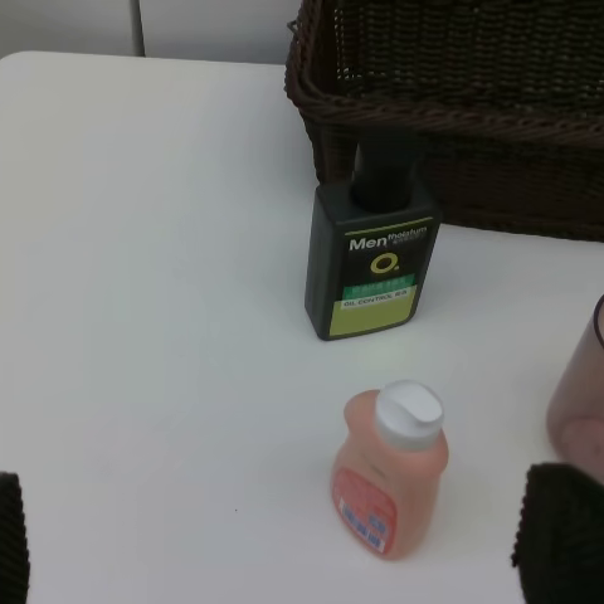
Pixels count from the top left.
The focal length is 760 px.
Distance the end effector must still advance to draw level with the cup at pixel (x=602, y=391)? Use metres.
0.255 metres

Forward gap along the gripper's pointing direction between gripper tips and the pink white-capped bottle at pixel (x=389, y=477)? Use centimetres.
21.5 centimetres

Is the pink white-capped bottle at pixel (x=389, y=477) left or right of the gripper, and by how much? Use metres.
Right by 0.067 metres

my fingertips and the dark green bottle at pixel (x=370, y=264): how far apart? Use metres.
0.366 metres

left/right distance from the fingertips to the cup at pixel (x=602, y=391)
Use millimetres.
Right by 184 millimetres

